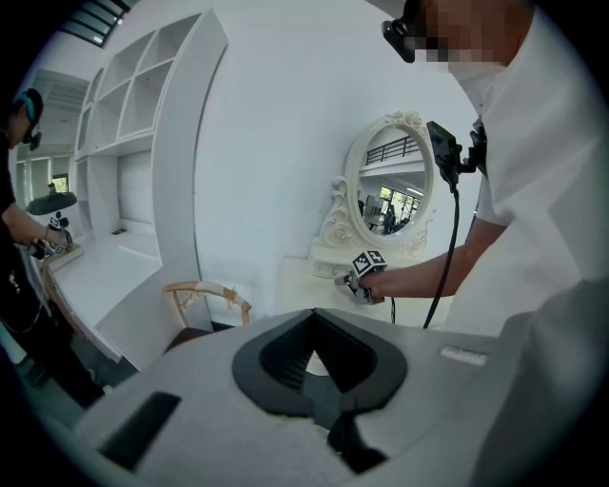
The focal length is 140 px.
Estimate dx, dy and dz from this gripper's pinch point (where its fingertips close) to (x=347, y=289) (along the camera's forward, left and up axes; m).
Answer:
(0.459, -0.159, -0.142)

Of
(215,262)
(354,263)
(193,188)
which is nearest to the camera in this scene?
(354,263)

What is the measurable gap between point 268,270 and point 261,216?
0.994ft

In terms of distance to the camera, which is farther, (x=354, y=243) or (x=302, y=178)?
(x=354, y=243)

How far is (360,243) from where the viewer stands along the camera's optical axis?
27.85 inches

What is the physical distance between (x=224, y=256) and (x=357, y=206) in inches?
29.14

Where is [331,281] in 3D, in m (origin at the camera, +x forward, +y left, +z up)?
(0.606, -0.104, -0.167)

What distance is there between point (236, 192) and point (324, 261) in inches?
20.43

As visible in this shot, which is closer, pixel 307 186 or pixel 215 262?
pixel 307 186

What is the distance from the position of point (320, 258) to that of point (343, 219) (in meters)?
0.213

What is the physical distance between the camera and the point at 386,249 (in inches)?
29.16

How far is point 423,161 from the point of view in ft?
2.005

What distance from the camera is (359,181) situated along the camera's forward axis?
2.033 feet

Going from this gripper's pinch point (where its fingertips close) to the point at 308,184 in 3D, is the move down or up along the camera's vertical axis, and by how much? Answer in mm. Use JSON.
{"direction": "up", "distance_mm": 324}

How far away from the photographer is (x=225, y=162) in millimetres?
569

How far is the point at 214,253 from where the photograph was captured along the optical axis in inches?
28.33

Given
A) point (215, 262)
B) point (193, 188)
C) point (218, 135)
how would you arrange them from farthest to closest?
1. point (215, 262)
2. point (193, 188)
3. point (218, 135)

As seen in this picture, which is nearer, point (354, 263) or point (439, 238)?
point (354, 263)

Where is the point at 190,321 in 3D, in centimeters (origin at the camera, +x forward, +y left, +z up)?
(63.1, 67.6, -46.0)

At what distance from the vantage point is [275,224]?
688 millimetres

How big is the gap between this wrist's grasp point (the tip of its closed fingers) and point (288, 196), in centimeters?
60.9

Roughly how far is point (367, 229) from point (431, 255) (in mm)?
585

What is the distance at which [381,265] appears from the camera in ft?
1.307

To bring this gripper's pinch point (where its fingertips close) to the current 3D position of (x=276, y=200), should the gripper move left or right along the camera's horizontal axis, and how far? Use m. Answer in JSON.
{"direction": "left", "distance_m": 0.154}

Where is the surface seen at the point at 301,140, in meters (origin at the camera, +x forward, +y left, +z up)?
(0.561, 0.029, 0.459)

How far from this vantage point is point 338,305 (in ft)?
1.563

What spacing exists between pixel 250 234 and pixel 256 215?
0.104m
